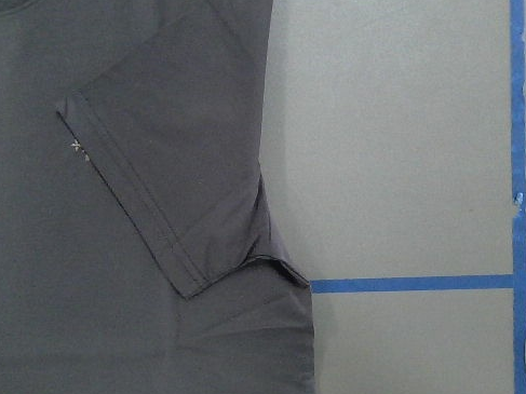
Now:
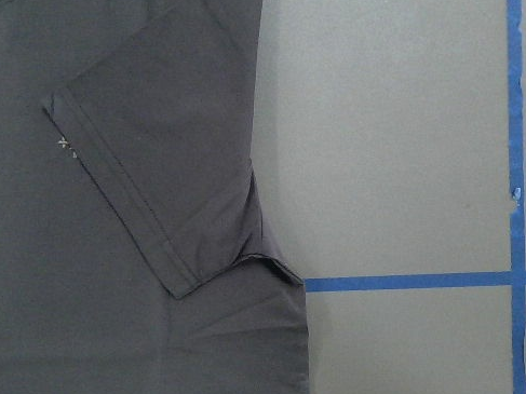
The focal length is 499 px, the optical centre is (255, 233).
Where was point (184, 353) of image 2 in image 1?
[192, 352]
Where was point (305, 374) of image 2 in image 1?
[310, 373]
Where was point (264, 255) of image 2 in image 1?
[271, 256]
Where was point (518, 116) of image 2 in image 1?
[521, 122]
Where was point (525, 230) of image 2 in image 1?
out of view
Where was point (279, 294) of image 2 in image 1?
[285, 294]
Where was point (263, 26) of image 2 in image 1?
[272, 33]
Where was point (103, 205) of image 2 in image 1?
[114, 206]
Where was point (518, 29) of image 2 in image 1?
[521, 38]
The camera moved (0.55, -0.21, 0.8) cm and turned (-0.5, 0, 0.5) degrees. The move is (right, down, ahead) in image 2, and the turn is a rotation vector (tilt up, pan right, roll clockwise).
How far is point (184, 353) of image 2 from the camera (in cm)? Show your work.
Same point in image 1: (192, 352)
Lens distortion: small
With the camera's turn undone = (192, 352) rotated by (0.5, 0, -0.5) degrees = (193, 348)
Parallax in x = 193 - 184 = 9 px, too small to triangulate
Depth ~ 36.3 cm
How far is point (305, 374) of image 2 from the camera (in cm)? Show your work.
Same point in image 1: (310, 373)
Lens distortion: small
With the camera's turn undone = (310, 373) rotated by (0.5, 0, -0.5) degrees = (311, 368)
Parallax in x = 311 - 305 = 6 px, too small to triangulate
Depth ~ 36.0 cm
